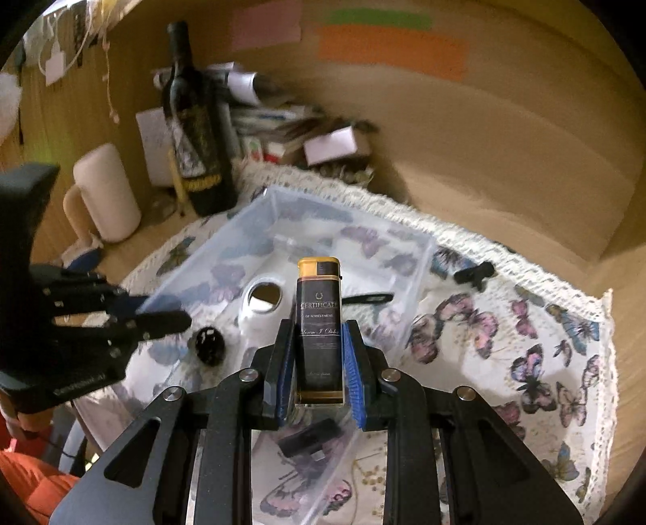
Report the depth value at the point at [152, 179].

36.2 centimeters.

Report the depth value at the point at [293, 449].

14.1 centimeters.

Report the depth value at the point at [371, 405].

6.6 centimeters.

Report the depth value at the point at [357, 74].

26.7 centimeters.

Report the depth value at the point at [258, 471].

12.9 centimeters.

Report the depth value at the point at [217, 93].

24.5 centimeters.

